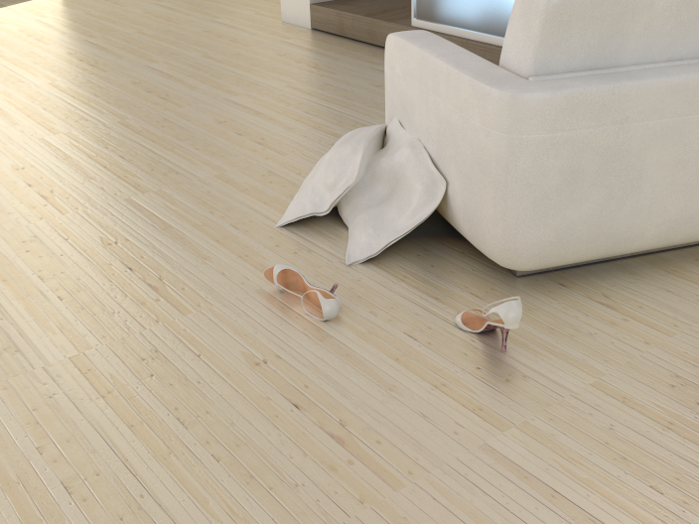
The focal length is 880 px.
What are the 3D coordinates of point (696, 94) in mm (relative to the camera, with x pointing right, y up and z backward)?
(922, 444, -2303)

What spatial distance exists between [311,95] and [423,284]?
2.03 meters

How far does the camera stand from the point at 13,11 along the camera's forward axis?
258 inches

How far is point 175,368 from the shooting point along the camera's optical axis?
2.16 metres

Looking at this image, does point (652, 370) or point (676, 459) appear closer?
point (676, 459)

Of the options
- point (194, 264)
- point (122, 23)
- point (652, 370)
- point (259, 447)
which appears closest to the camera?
point (259, 447)

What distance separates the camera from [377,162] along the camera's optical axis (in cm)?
285

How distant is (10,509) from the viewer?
1.74m

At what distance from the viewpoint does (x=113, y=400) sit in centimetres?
206

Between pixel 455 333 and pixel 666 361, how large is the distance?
519mm

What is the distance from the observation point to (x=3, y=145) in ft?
12.3

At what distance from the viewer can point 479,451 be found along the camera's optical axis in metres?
1.84

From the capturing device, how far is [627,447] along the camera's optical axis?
72.2 inches

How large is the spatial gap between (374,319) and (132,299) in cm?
69

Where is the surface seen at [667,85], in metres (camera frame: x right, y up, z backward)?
(0.83, 0.46, -2.27)

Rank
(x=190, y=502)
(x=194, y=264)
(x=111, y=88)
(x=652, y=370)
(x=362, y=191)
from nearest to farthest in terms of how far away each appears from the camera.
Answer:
1. (x=190, y=502)
2. (x=652, y=370)
3. (x=194, y=264)
4. (x=362, y=191)
5. (x=111, y=88)

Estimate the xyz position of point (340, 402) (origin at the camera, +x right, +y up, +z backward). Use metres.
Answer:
(-0.02, -0.32, -2.01)

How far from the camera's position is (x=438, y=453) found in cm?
184

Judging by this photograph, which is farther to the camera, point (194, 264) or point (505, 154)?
point (194, 264)

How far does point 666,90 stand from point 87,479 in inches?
66.5

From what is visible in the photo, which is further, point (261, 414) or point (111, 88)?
point (111, 88)

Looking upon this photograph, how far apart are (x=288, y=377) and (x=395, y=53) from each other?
48.9 inches

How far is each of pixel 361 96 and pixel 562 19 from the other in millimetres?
2122
